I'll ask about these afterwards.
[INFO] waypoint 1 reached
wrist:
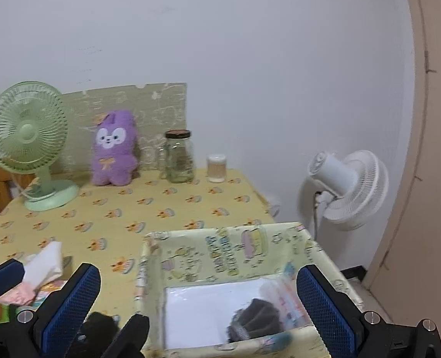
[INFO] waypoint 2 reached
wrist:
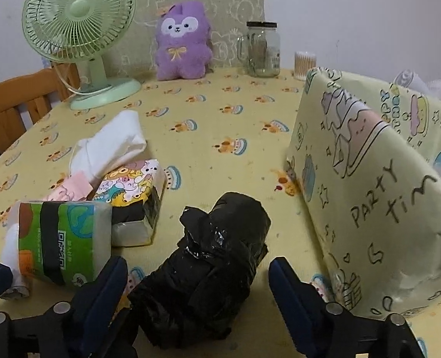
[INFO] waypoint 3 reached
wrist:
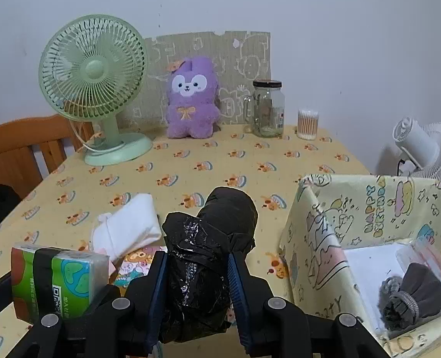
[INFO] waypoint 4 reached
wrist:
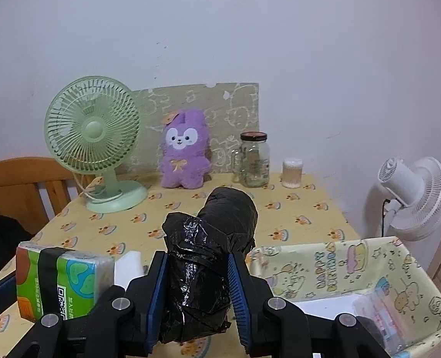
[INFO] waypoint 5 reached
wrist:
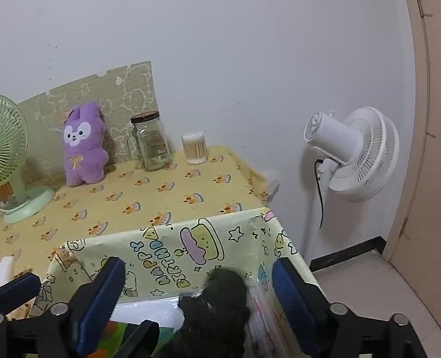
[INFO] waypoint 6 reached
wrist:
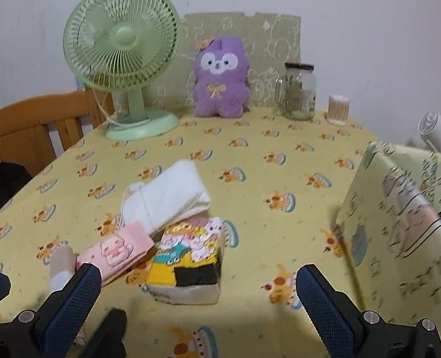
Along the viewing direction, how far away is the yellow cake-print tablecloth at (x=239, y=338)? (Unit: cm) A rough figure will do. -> 13
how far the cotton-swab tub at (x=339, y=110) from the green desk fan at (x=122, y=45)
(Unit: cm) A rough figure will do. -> 49
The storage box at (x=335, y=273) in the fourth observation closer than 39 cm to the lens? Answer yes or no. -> yes
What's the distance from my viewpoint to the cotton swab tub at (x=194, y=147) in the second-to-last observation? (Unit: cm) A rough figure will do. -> 57
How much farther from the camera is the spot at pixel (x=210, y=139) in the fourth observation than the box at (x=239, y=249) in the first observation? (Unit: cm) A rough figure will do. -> 43
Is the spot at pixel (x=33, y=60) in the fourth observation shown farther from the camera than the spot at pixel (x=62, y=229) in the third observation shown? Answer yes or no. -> yes
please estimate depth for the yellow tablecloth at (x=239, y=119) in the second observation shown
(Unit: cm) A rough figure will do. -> 32
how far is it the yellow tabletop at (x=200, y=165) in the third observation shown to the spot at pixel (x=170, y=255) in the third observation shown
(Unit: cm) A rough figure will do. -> 35
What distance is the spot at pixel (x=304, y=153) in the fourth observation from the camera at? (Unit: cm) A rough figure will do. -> 73
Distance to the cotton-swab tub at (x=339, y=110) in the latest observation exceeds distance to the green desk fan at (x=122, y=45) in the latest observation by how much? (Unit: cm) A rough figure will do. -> 19
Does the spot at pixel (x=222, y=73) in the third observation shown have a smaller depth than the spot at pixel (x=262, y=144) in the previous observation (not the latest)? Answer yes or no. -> yes
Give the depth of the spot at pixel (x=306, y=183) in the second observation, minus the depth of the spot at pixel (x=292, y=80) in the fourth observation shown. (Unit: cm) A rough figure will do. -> -48
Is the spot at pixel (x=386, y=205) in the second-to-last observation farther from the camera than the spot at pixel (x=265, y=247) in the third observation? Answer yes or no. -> yes
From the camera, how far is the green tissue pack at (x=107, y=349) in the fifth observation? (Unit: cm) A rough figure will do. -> 14
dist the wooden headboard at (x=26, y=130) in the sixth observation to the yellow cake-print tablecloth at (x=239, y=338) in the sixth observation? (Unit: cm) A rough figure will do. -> 96
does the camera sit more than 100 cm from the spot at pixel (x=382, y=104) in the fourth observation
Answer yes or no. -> no
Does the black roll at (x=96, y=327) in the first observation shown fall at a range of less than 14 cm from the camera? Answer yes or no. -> no
